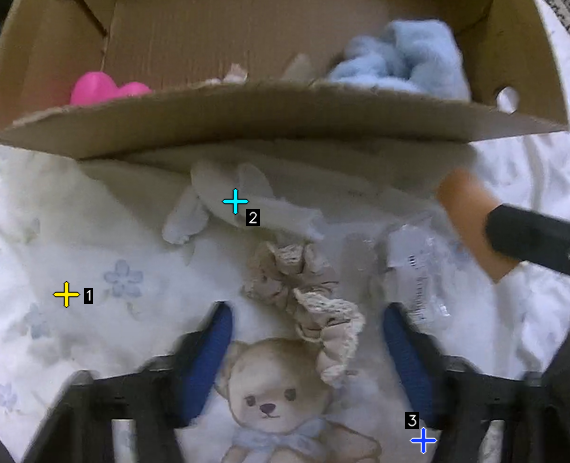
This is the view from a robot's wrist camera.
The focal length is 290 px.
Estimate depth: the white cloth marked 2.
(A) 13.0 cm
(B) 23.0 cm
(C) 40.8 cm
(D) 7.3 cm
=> A
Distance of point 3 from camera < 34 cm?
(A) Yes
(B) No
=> A
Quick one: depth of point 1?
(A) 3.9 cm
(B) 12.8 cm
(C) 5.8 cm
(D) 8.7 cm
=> B
